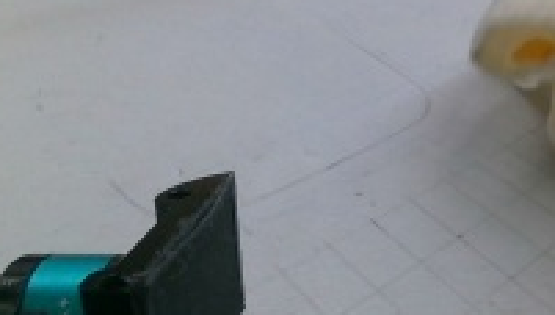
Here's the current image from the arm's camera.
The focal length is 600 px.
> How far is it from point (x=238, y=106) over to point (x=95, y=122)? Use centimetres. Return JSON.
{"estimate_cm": 5.7}
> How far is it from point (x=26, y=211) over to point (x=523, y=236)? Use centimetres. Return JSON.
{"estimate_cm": 17.1}
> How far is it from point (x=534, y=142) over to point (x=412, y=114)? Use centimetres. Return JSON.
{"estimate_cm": 5.6}
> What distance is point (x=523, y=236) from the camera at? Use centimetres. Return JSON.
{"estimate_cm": 20.6}
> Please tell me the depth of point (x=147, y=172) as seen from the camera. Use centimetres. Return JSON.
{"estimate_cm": 23.2}
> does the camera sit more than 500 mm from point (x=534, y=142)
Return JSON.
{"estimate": false}
